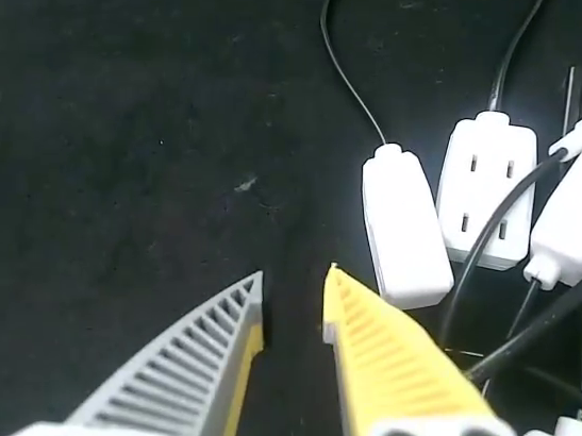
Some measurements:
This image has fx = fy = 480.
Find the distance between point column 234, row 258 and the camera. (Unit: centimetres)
17.5 cm.
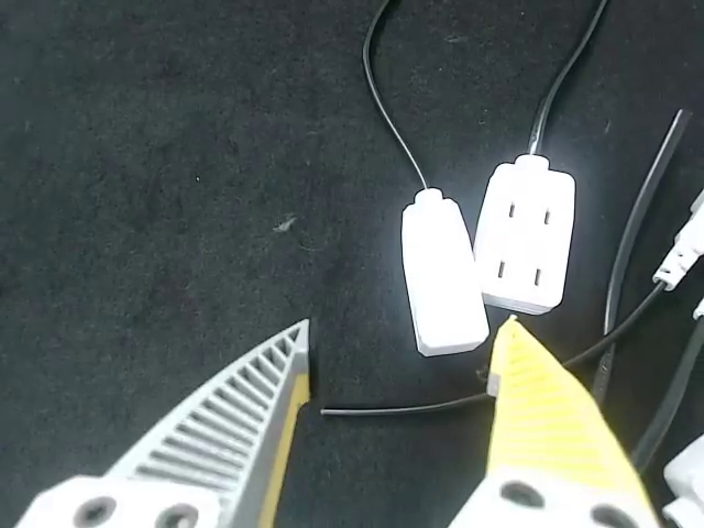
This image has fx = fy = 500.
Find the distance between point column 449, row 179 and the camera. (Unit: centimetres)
18.9 cm.
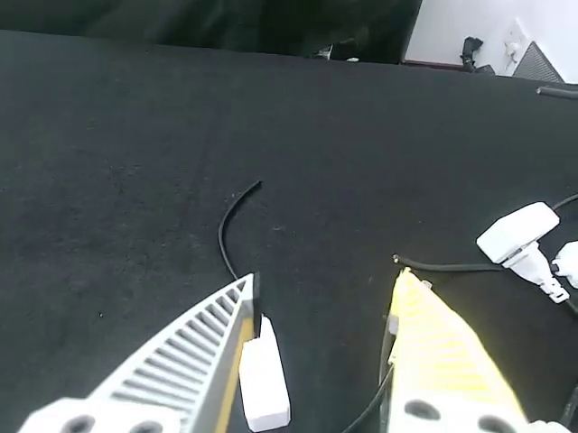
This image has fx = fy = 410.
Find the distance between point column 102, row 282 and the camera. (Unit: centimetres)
24.3 cm.
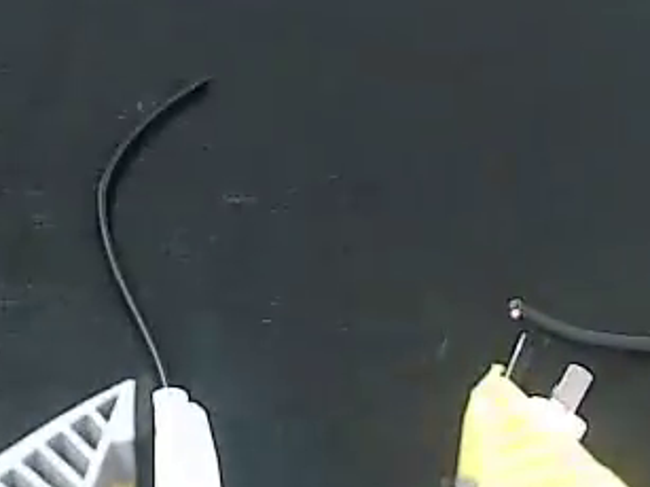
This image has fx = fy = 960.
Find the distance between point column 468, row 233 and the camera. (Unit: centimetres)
28.7 cm.
